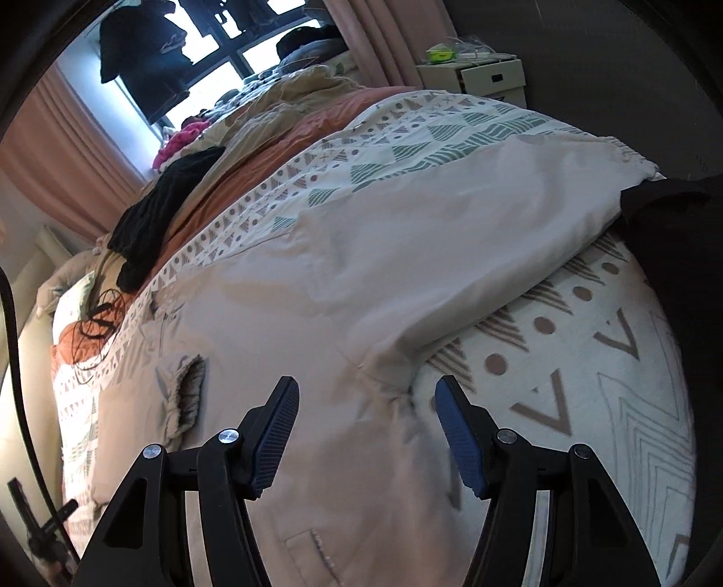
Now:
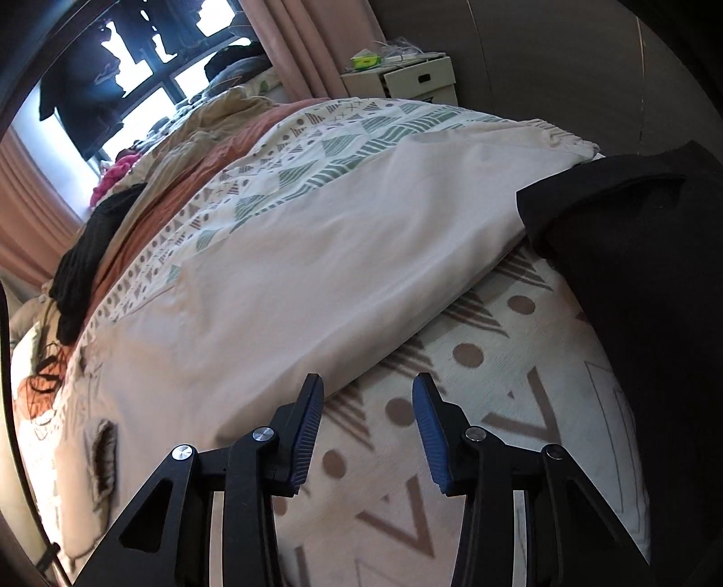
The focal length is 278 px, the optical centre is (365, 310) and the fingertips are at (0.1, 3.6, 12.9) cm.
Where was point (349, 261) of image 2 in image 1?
[487, 224]
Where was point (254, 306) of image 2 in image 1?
[399, 250]
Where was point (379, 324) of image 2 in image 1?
[520, 271]
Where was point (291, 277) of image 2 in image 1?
[435, 231]
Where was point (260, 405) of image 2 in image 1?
[422, 328]
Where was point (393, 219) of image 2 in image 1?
[517, 197]
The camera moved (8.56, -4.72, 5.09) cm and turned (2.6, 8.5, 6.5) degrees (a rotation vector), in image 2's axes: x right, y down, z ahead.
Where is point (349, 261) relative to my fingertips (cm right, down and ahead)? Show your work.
Same point in image 1: (487, 224)
Lens distortion: too large to triangulate
Estimated depth ≈ 21.6 cm
Right of the camera = (x − centre x) × depth / focal length = (349 − 365) × 21.6 / 278 = -1.2 cm
Down from the camera = (y − centre y) × depth / focal length = (261 − 310) × 21.6 / 278 = -3.8 cm
From the fingertips = (right, down, depth) − fingertips = (-1.2, -3.8, 21.6) − (0.1, 3.6, 12.9) = (-1.3, -7.4, 8.7) cm
Between the fingers? no
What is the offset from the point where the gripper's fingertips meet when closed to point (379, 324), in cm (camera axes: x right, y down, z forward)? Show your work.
Same point in image 1: (520, 271)
Lens distortion: too large to triangulate
Estimated depth ≈ 15.1 cm
Right of the camera = (x − centre x) × depth / focal length = (379 − 365) × 15.1 / 278 = 0.8 cm
Down from the camera = (y − centre y) × depth / focal length = (324 − 310) × 15.1 / 278 = 0.8 cm
From the fingertips = (right, down, depth) − fingertips = (0.8, 0.8, 15.1) − (0.1, 3.6, 12.9) = (0.7, -2.8, 2.2) cm
Between the fingers? no
